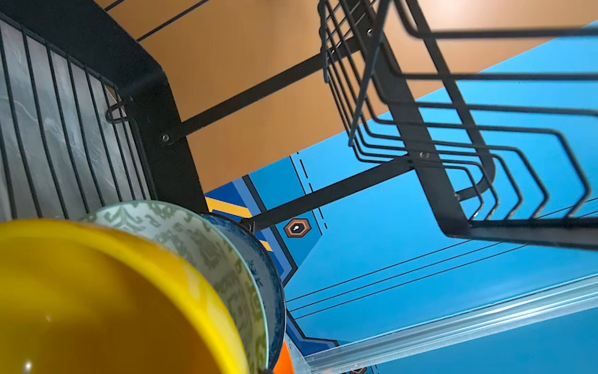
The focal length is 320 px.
> Could you estimate how far the surface at (514, 4) is from the camera?
about 39.8 cm
> Figure out whether the surface at (585, 24) or the surface at (203, 320) is nearer the camera.
the surface at (203, 320)
> Where along the depth axis is the surface at (153, 23), counting from the camera?
about 31.7 cm
> please estimate depth for the surface at (404, 346)
about 80.3 cm
> What distance is the surface at (198, 279) from the camera at?
about 7.8 cm
> I want to know how far the surface at (478, 254) is from the camera.
about 68.3 cm
